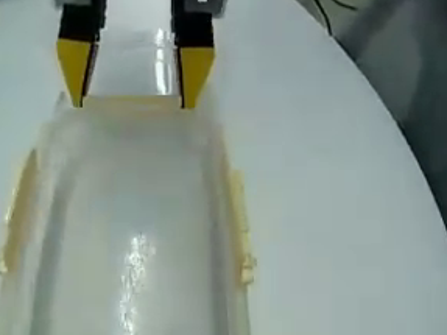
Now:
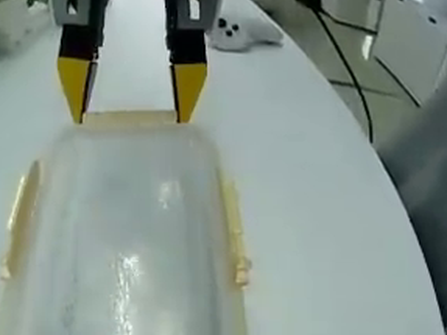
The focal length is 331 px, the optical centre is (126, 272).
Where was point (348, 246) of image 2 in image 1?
[300, 67]
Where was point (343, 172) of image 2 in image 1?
[299, 37]
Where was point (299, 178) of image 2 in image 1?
[261, 35]
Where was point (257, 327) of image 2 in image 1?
[227, 90]
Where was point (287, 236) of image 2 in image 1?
[250, 55]
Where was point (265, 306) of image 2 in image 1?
[233, 81]
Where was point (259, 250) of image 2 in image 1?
[227, 58]
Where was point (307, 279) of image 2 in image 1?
[266, 74]
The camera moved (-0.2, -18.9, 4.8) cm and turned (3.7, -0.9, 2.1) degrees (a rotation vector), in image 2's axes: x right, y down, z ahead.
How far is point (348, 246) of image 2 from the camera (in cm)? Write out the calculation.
In image 1: (300, 67)
Lens distortion: too large to triangulate
Estimated depth: about 23.3 cm
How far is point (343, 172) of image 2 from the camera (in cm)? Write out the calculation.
In image 1: (299, 37)
Lens distortion: too large to triangulate
Estimated depth: about 26.9 cm
